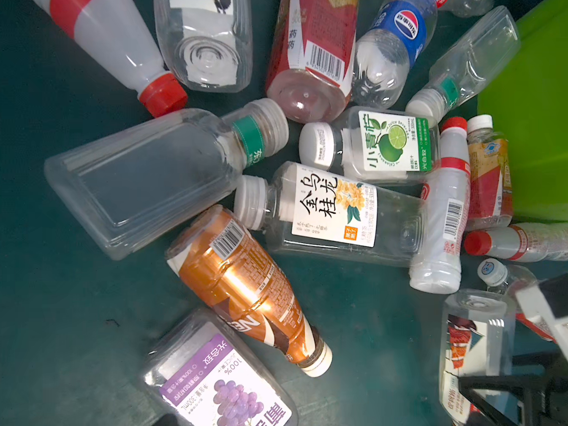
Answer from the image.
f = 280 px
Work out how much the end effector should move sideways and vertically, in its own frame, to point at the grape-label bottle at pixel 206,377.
left: 8.2 cm / down: 7.9 cm
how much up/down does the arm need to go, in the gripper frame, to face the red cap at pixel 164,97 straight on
up: 9.1 cm
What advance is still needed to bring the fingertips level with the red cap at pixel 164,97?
16.7 cm
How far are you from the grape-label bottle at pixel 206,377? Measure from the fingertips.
14.3 cm
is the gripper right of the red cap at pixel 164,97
yep
